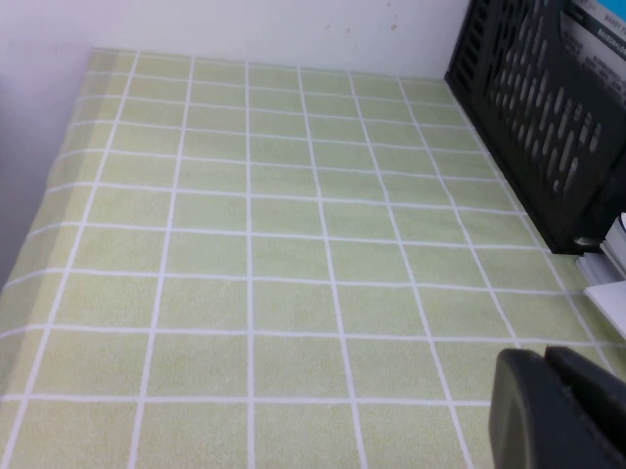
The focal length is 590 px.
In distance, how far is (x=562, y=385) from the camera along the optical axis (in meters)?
0.10

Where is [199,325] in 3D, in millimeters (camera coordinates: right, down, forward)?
(-59, 43, 304)

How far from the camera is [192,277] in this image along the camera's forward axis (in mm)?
330

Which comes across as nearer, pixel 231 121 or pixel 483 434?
pixel 483 434

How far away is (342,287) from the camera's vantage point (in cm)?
34.1

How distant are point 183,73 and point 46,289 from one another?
273mm

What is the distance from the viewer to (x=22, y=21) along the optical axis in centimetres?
51.1

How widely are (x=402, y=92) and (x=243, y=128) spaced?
0.17 meters

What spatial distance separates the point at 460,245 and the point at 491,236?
0.092ft

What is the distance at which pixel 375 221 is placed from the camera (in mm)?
396

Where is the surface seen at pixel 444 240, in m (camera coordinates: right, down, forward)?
(0.085, 0.000, 0.391)

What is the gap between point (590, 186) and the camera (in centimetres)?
36.7

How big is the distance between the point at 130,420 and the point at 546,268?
0.27m

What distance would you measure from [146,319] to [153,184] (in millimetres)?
118

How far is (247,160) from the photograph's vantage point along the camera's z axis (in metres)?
0.43

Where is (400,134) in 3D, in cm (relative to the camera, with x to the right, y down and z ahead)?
(7.1, -8.9, 49.5)

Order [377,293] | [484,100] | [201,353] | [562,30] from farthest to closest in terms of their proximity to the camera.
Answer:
[484,100] > [562,30] > [377,293] > [201,353]

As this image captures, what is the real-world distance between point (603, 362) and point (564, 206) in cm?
11.0

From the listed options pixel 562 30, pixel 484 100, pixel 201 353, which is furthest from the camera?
pixel 484 100

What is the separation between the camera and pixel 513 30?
47.3 cm

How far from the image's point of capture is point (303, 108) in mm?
504

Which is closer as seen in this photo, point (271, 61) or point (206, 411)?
point (206, 411)

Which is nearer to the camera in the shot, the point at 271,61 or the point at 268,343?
the point at 268,343
